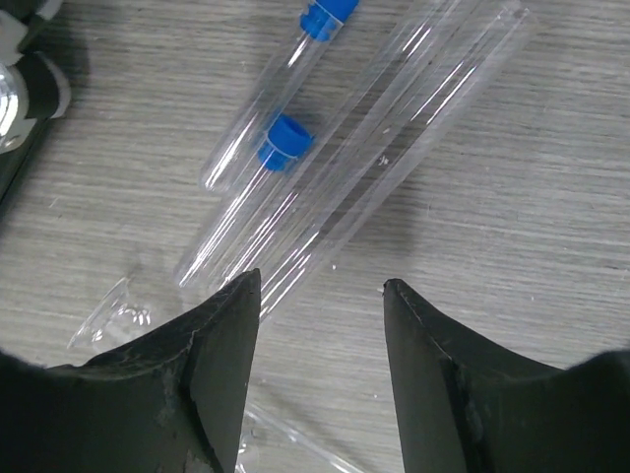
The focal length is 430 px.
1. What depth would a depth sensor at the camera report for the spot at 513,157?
Around 144 millimetres
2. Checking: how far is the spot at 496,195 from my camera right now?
Around 150 millimetres
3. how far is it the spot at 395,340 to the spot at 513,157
Around 76 millimetres
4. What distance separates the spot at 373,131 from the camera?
Around 148 millimetres
